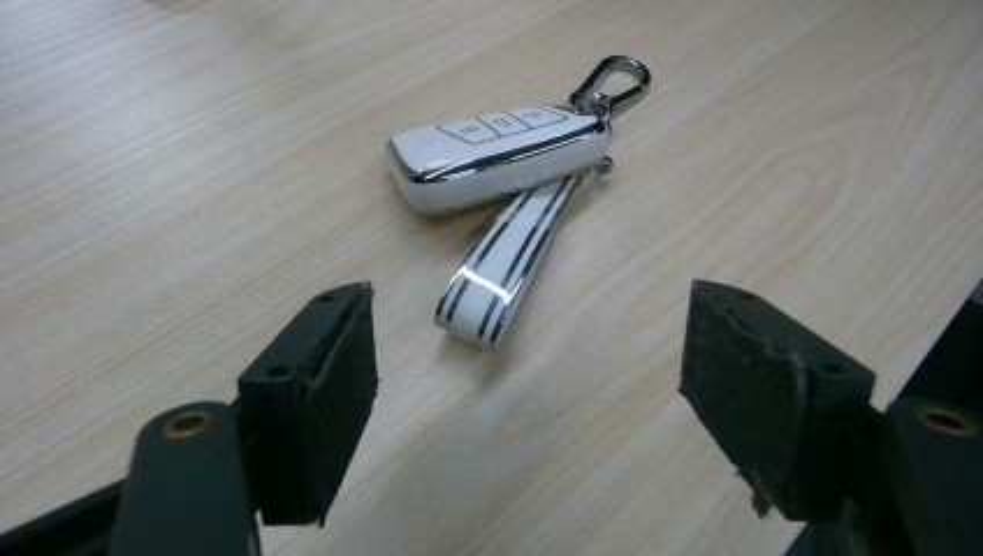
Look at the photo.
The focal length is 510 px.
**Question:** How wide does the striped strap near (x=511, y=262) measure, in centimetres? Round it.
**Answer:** 2 cm or so.

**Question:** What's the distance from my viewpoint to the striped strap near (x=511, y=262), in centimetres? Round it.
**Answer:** 14 cm or so.

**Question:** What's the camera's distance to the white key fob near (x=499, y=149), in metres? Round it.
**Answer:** It's about 0.15 m away.

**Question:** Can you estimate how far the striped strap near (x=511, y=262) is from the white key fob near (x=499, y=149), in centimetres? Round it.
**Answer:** Roughly 4 cm in a straight line.

